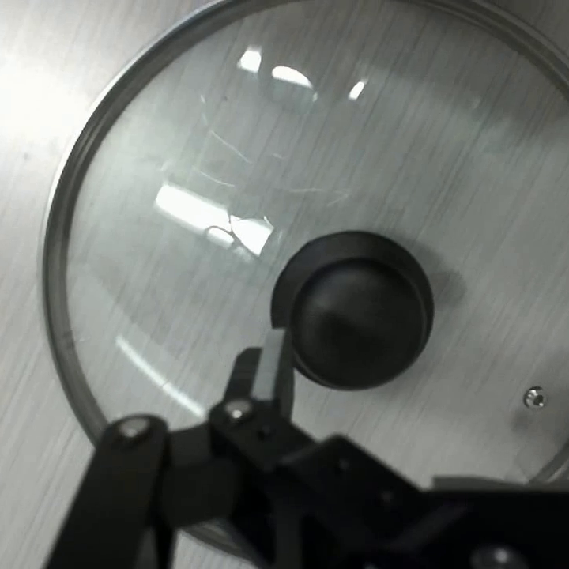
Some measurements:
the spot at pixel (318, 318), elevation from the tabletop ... 39 millimetres
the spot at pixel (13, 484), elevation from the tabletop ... 0 millimetres
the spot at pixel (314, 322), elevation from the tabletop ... 39 millimetres
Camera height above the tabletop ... 241 millimetres
